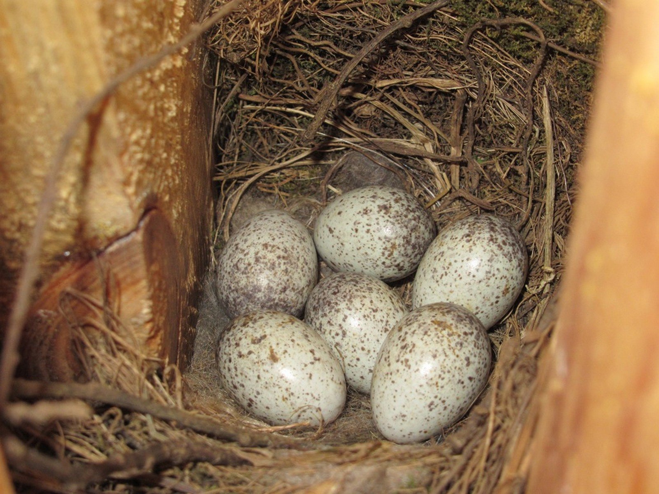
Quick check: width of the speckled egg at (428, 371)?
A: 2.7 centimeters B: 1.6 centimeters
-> B
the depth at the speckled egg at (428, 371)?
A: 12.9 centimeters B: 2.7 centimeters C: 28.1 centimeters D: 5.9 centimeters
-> A
